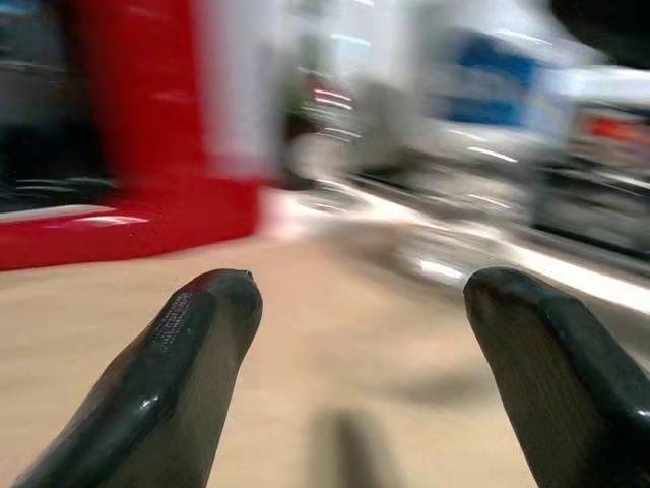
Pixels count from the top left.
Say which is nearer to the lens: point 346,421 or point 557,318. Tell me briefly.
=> I'd say point 557,318.
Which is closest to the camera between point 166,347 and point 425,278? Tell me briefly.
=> Point 166,347 is in front.
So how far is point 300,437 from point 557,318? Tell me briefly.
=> 9.8 cm or so.
